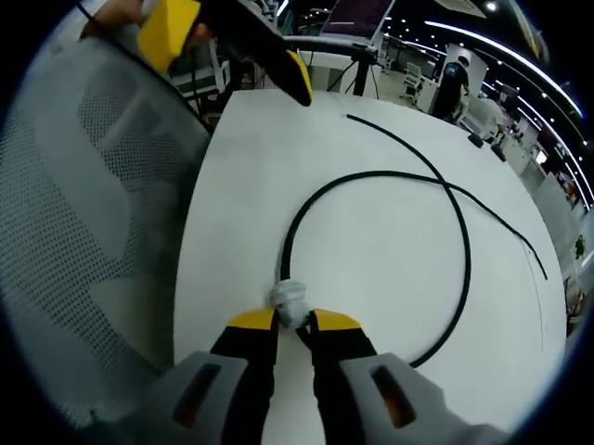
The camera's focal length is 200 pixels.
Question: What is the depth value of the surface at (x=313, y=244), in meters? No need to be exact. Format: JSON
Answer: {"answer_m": 0.16}

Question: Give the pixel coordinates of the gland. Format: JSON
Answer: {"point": [289, 298]}

